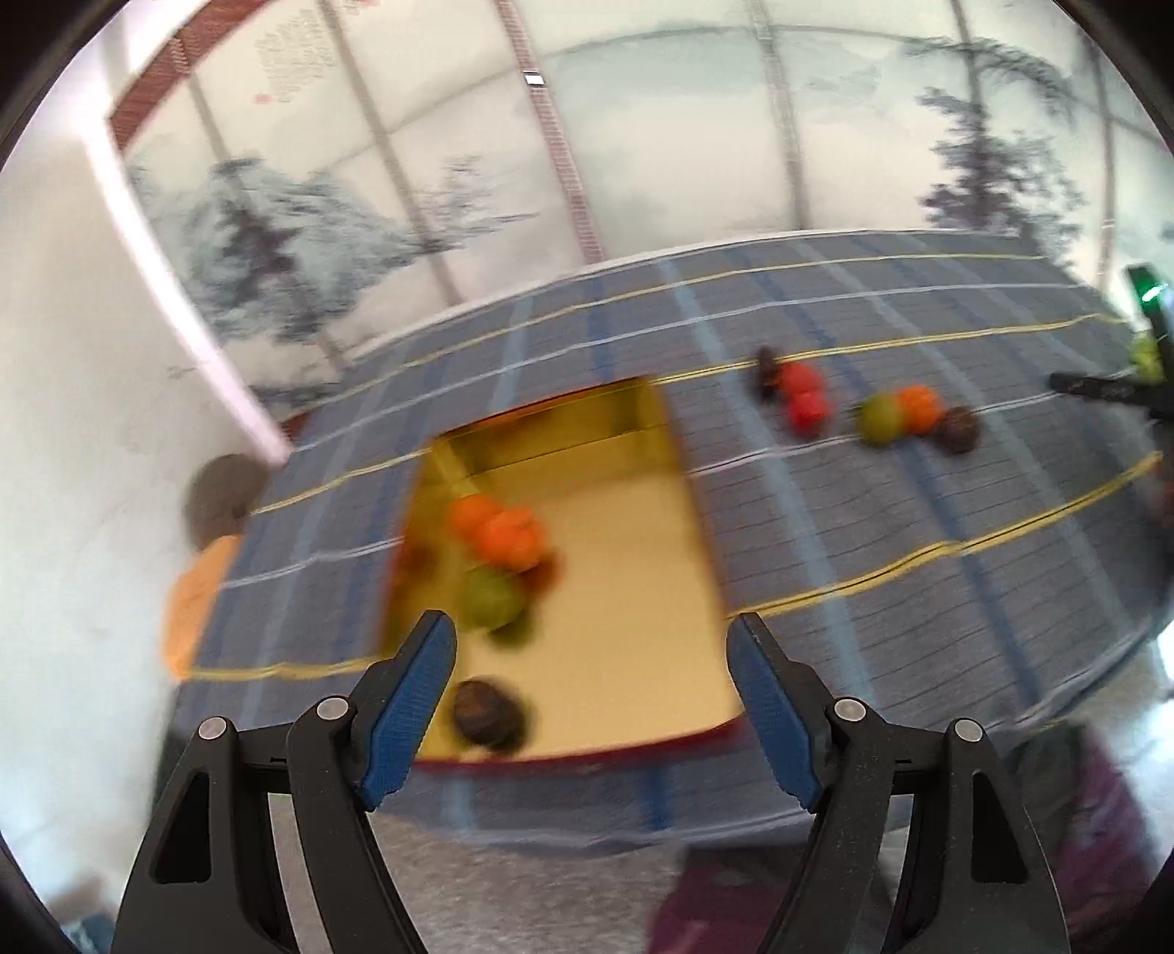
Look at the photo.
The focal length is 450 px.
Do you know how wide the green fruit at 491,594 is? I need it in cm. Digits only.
3.6
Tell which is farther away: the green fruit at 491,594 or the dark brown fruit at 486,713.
green fruit
